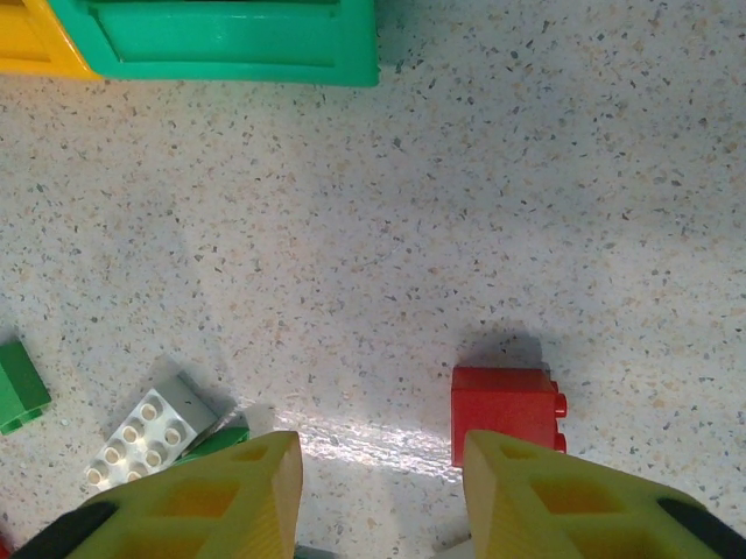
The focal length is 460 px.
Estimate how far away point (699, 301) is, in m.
0.182
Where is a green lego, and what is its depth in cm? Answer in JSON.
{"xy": [25, 396], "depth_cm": 23.8}
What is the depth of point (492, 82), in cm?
18.9
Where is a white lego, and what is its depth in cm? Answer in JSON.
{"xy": [169, 418], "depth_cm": 21.4}
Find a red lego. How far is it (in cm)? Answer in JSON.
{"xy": [516, 402], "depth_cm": 17.0}
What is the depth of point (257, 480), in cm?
6.9
